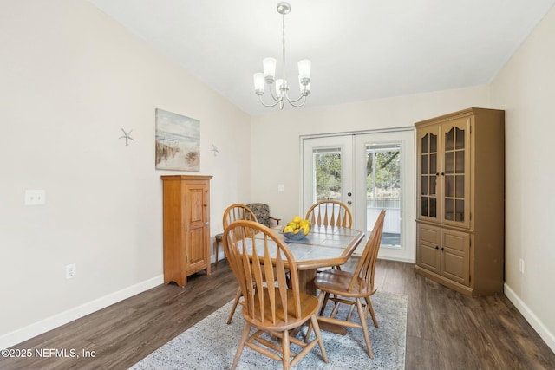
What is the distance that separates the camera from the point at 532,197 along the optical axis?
89.1 inches

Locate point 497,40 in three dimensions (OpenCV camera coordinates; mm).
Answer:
(2035, -1341, 2545)

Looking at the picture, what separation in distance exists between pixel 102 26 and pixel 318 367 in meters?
3.34

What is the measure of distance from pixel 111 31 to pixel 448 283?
4302 mm

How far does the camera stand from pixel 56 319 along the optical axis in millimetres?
2219

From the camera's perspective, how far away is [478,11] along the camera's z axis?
226 centimetres

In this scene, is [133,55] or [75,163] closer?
[75,163]

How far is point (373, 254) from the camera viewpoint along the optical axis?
1854 mm

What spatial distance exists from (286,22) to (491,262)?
311 centimetres

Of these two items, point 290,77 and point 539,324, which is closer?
point 539,324

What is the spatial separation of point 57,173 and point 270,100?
2.93 m

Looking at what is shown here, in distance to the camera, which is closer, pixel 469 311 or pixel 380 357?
pixel 380 357

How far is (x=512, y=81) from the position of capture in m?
2.67

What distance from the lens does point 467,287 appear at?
9.14 feet

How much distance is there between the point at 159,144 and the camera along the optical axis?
10.3 feet

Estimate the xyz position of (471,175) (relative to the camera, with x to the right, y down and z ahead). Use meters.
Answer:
(1.96, -0.10, 2.79)

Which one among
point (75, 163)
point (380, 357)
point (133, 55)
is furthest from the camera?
point (133, 55)

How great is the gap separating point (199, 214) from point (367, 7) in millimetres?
2701

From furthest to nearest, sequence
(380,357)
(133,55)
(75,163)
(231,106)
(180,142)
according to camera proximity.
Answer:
(231,106) > (180,142) > (133,55) > (75,163) > (380,357)

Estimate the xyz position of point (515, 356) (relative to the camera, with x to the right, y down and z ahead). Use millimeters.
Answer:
(1575, 1136, 1818)

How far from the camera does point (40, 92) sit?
6.97ft

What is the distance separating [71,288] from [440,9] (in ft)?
12.7

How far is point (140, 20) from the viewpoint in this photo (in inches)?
106
